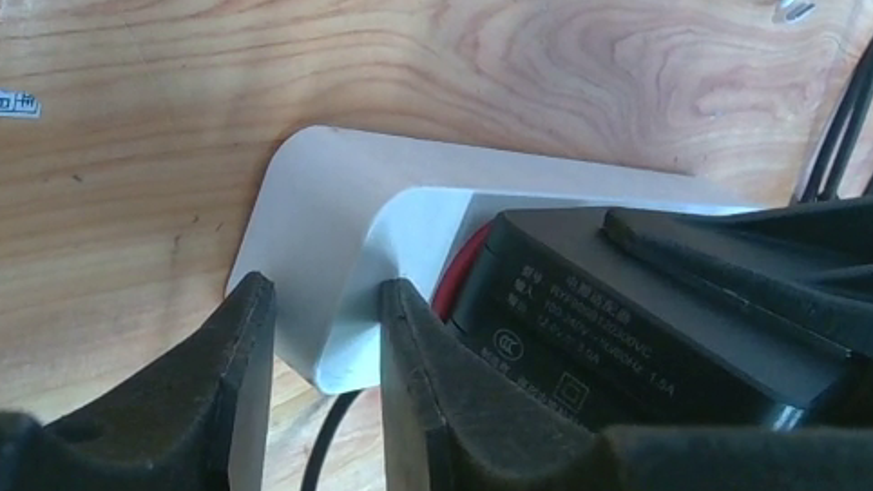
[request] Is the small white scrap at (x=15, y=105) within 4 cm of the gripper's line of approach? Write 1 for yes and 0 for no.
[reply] 0
